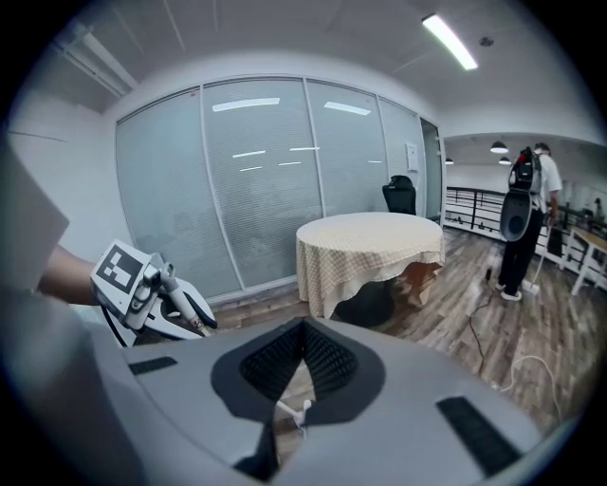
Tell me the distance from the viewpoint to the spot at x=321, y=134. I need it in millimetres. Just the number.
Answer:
1330
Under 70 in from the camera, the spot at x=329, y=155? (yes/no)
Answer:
Yes
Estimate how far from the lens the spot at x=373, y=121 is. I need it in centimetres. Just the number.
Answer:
145.2
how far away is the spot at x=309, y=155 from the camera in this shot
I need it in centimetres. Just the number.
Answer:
136.8
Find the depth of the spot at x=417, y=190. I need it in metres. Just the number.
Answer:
2.081
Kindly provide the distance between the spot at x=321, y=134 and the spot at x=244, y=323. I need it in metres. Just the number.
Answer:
2.086
